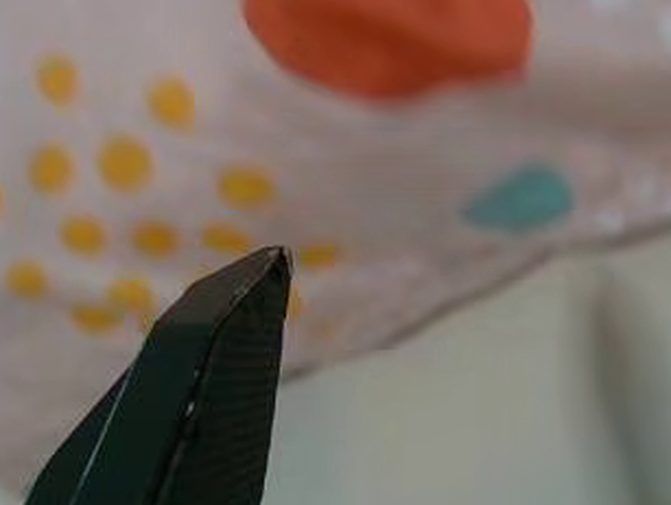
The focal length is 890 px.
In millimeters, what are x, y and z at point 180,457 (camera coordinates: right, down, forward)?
(-12, 17, 77)

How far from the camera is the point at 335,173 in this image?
0.163m

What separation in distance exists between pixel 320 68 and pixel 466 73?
2.3 centimetres

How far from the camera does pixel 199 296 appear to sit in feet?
0.320

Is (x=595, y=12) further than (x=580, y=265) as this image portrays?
No

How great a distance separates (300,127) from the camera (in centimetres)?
15.5

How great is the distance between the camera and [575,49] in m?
0.128

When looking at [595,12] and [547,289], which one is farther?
[547,289]

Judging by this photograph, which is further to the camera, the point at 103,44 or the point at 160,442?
the point at 103,44

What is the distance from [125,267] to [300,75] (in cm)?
7.5

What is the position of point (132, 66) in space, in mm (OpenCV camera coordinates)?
(-35, -32, 157)

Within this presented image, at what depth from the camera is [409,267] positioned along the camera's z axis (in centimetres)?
19.3

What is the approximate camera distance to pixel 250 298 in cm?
9.6

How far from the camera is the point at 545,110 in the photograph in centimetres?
14.3

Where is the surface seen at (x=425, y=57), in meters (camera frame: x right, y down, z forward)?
(0.013, -0.029, 0.128)

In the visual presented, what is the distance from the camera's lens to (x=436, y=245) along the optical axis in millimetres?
185

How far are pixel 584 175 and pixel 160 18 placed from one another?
80 millimetres

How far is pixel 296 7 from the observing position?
0.424ft

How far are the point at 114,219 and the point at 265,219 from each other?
0.105 ft

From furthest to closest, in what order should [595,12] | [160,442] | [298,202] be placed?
1. [298,202]
2. [595,12]
3. [160,442]

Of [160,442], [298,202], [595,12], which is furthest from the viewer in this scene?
[298,202]
